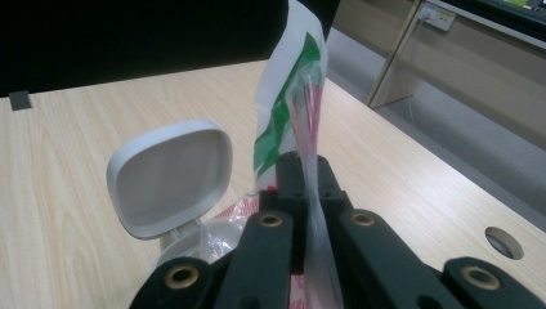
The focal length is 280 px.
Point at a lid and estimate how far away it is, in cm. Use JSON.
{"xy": [169, 169], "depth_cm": 16.1}
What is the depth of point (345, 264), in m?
0.07
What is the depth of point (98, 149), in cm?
35.9
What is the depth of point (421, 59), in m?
1.54
